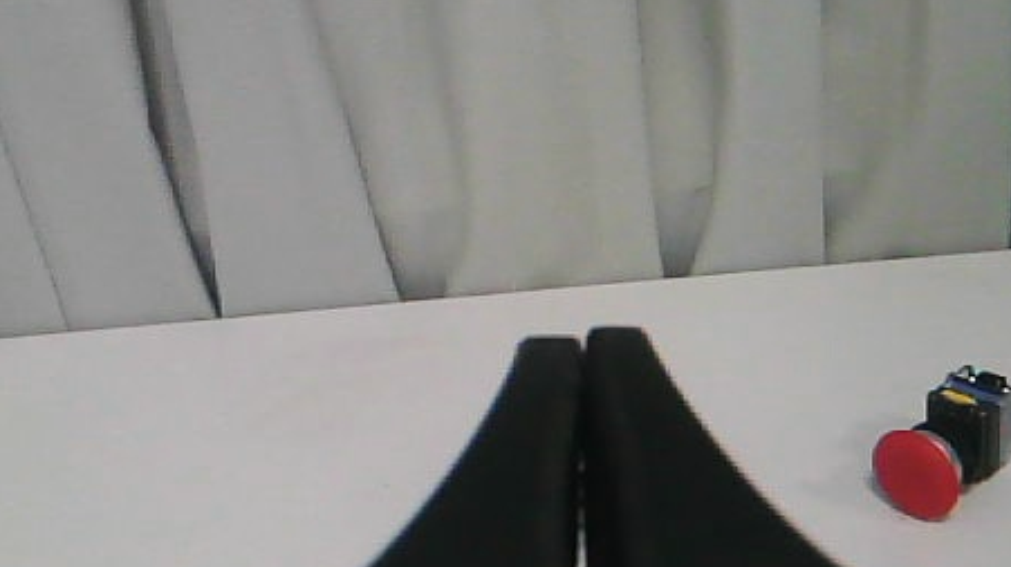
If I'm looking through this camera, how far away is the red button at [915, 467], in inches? Roughly 18.0 in from the viewpoint.
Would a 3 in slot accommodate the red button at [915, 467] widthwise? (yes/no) yes
